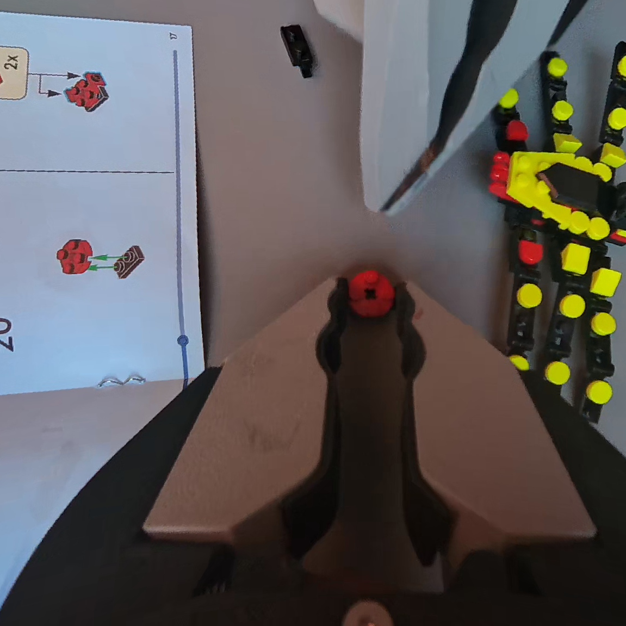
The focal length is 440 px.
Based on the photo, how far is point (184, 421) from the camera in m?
0.085

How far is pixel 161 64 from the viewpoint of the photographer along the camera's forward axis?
0.172m

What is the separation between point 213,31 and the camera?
7.00 inches

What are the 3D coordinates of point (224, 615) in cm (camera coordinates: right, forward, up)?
(-0.9, 5.2, -3.5)

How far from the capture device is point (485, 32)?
110 millimetres

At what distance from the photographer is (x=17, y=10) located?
0.569 feet

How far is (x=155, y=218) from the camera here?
0.507 ft

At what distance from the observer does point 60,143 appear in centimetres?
16.0

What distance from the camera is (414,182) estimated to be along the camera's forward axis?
4.80 inches

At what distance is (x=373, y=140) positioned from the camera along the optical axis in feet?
0.377
